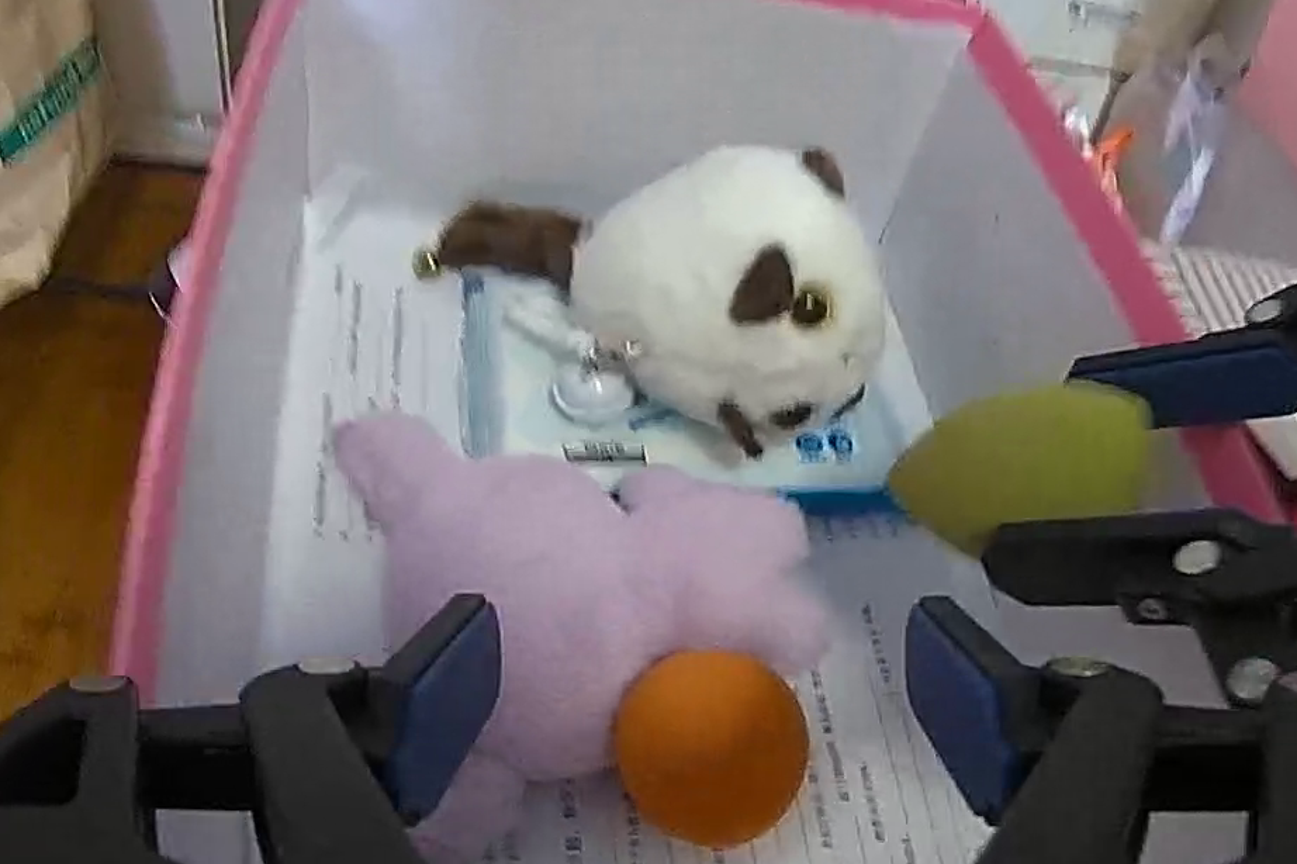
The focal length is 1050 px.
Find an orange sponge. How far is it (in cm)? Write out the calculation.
Position in the image: (712, 747)
Edges: (616, 716), (804, 778)
Size in the image = √((804 - 616)² + (778 - 716)²) = 198 px
Real size ≈ 3.9 cm
Distance = focal length · real size / size in the image = 1050 · 3.9 / 198 = 20.7 cm
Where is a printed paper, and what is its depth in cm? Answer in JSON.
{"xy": [870, 843], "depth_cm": 22.4}
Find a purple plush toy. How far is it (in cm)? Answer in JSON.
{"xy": [574, 576], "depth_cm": 21.1}
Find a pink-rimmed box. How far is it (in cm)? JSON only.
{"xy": [187, 294], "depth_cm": 16.0}
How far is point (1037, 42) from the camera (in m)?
1.155
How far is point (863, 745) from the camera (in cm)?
24.1
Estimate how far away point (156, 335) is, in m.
1.044
